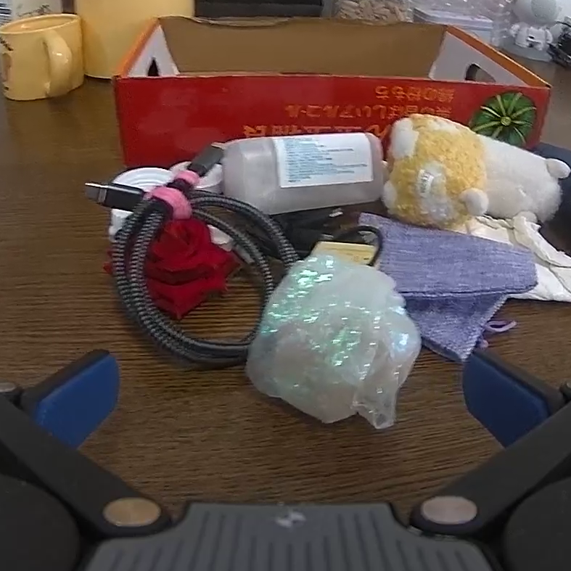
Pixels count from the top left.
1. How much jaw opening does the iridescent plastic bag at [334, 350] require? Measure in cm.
5.7 cm
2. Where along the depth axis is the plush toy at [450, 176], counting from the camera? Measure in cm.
26.9 cm
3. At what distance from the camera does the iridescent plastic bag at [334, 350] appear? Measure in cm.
18.3 cm
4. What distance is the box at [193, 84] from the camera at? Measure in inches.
13.8 in
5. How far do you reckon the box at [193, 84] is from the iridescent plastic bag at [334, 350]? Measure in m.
0.229 m
